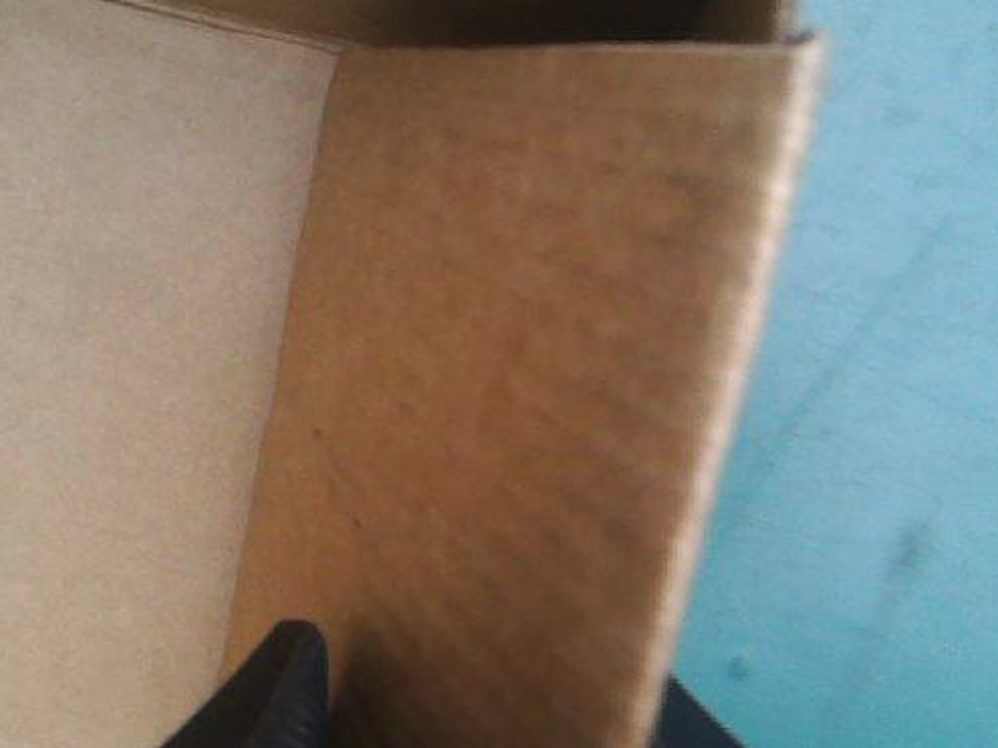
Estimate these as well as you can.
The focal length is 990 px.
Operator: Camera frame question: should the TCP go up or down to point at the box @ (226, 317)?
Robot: up
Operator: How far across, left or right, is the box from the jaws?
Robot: left by 0.040 m
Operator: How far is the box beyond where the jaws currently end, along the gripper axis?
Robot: about 0.069 m
